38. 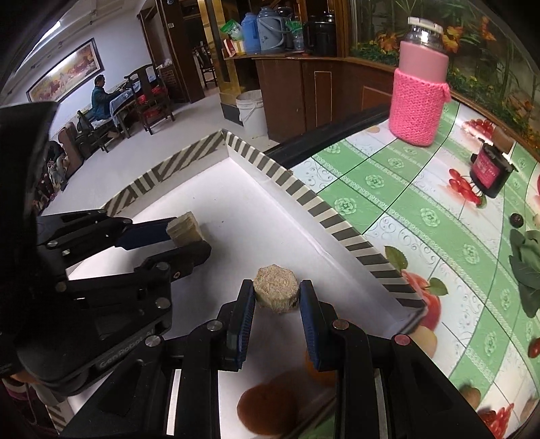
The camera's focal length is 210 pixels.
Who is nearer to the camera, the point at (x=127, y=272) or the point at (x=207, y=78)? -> point at (x=127, y=272)
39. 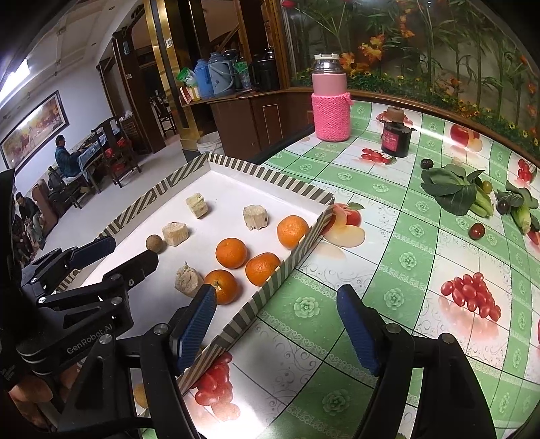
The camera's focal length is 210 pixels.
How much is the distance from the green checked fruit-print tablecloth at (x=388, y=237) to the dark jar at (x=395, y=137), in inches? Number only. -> 8.6
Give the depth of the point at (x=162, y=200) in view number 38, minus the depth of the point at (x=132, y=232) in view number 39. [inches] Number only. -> -2.5
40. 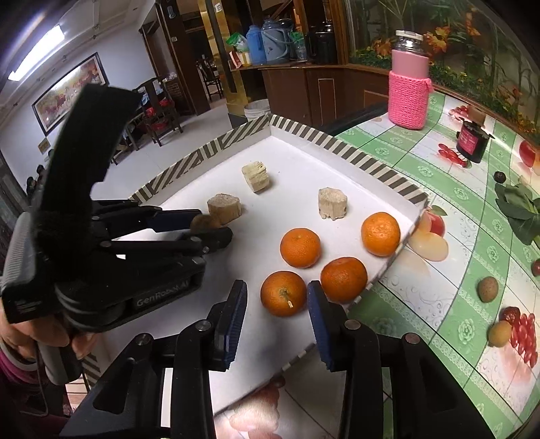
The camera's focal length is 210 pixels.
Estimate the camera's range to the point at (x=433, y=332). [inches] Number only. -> 4.3
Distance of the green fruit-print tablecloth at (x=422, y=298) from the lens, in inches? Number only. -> 5.1
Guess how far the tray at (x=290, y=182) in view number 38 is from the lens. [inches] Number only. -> 5.7
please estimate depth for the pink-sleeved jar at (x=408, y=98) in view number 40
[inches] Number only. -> 9.3
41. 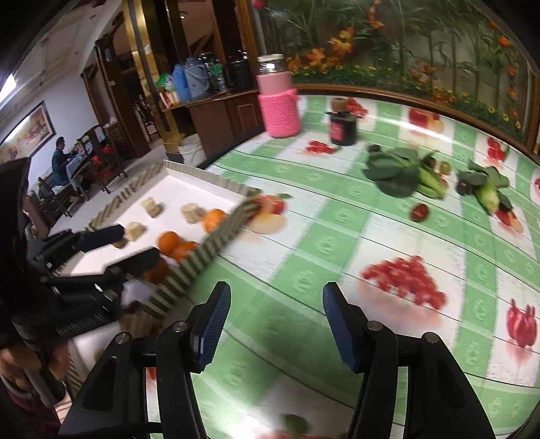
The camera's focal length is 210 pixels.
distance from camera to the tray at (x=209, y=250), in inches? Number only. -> 8.3
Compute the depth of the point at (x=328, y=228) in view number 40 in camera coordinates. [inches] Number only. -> 6.9
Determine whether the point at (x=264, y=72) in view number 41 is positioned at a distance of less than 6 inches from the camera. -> No.
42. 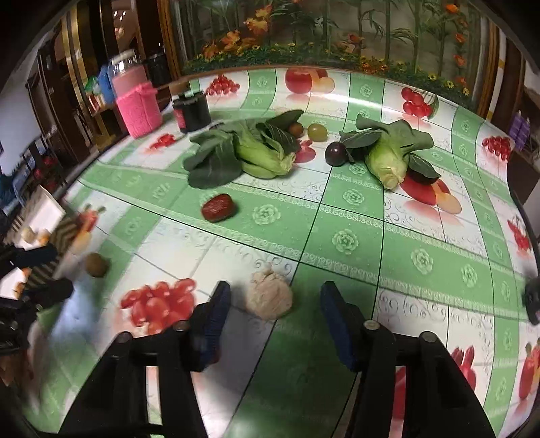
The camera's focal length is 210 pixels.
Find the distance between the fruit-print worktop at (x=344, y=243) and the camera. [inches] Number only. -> 5.9
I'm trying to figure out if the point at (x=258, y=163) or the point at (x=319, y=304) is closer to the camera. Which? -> point at (x=319, y=304)
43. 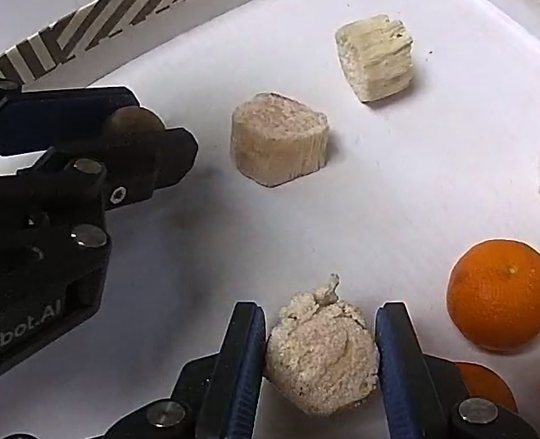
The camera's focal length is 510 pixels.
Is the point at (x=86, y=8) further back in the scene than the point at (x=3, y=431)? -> Yes.
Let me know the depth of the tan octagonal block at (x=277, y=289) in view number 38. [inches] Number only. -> 4.4
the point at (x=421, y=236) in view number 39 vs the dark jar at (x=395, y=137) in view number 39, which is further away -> dark jar at (x=395, y=137) in view number 39
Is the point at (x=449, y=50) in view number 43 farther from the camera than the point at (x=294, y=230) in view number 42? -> Yes.
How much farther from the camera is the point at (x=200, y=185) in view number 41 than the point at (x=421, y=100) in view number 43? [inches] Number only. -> 4.8
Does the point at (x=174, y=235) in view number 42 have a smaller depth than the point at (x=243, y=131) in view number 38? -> Yes.
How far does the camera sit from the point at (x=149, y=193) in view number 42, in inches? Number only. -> 7.9
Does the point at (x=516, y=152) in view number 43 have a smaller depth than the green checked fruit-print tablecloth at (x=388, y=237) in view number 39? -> Yes.
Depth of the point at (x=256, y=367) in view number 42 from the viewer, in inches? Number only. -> 4.0
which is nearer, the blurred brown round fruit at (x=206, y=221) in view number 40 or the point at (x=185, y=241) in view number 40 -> point at (x=185, y=241) in view number 40
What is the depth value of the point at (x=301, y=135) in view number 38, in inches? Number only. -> 9.7
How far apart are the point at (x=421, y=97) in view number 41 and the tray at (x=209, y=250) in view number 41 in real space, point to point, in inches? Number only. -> 48.0
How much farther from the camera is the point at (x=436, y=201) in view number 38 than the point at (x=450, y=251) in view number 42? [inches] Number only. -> 1.2
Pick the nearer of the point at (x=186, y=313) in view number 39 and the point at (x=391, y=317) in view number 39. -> point at (x=186, y=313) in view number 39
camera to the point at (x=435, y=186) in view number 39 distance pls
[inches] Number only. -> 9.3
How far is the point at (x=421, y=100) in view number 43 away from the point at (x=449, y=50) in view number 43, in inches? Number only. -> 1.2
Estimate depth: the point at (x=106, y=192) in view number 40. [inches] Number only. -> 80.9
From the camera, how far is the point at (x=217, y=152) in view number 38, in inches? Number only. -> 7.7
